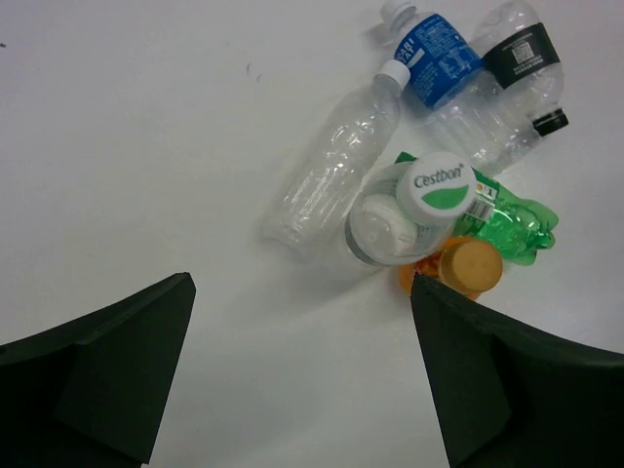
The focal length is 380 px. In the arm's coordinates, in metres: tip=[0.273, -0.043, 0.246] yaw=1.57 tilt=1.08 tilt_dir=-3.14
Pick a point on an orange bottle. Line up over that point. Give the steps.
Orange bottle: pixel (466, 265)
Where the gripper would land: (312, 303)
Gap right in the picture ≈ 0.115 m
Gap up in the picture ≈ 0.021 m
Picture right, in the arm's axes = (cos(yaw), sin(yaw)) = (cos(1.57), sin(1.57)) = (0.001, 1.000)
Picture up, in the arm's axes = (-sin(yaw), cos(yaw)) = (-1.000, 0.001)
Move = gap right × picture right + gap up × picture up = 0.115 × (0.001, 1.000) + 0.021 × (-1.000, 0.001) = (-0.021, 0.115) m
New position = tip + move = (0.273, -0.043) + (-0.021, 0.115) = (0.252, 0.072) m
Length of the move = √((-0.021)² + 0.115²) = 0.117 m
Lined up before the move (within 0.02 m)? 0.117 ≥ 0.02, so no
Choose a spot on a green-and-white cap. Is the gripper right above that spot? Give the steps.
Green-and-white cap: pixel (436, 189)
Where the gripper would land: (312, 303)
Gap right in the picture ≈ 0.061 m
Gap up in the picture ≈ 0.040 m
Picture right, in the arm's axes = (cos(yaw), sin(yaw)) = (cos(1.57), sin(1.57)) = (0.001, 1.000)
Picture up, in the arm's axes = (-sin(yaw), cos(yaw)) = (-1.000, 0.001)
Move = gap right × picture right + gap up × picture up = 0.061 × (0.001, 1.000) + 0.040 × (-1.000, 0.001) = (-0.040, 0.061) m
New position = tip + move = (0.273, -0.043) + (-0.040, 0.061) = (0.233, 0.018) m
Length of the move = √((-0.040)² + 0.061²) = 0.073 m
Lined up (within 0.02 m)? 0.073 ≥ 0.02, so no
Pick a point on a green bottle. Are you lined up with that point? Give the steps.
Green bottle: pixel (517, 224)
Where the gripper would land: (312, 303)
Gap right in the picture ≈ 0.188 m
Gap up in the picture ≈ 0.065 m
Picture right, in the arm's axes = (cos(yaw), sin(yaw)) = (cos(1.57), sin(1.57)) = (0.001, 1.000)
Picture up, in the arm's axes = (-sin(yaw), cos(yaw)) = (-1.000, 0.001)
Move = gap right × picture right + gap up × picture up = 0.188 × (0.001, 1.000) + 0.065 × (-1.000, 0.001) = (-0.065, 0.188) m
New position = tip + move = (0.273, -0.043) + (-0.065, 0.188) = (0.208, 0.145) m
Length of the move = √((-0.065)² + 0.188²) = 0.199 m
Lined up (within 0.02 m)? 0.199 ≥ 0.02, so no
